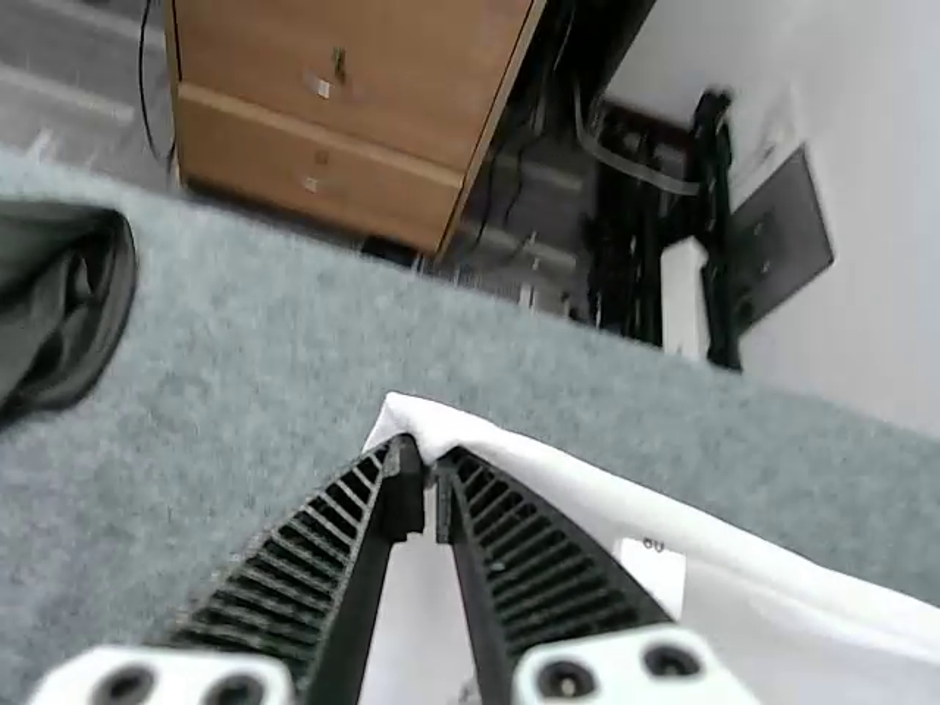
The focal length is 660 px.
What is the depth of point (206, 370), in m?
0.332
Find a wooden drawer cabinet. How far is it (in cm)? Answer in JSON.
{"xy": [340, 105], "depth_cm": 103.7}
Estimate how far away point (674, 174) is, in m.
1.572
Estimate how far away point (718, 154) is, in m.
1.465
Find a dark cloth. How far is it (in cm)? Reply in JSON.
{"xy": [58, 309], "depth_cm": 31.1}
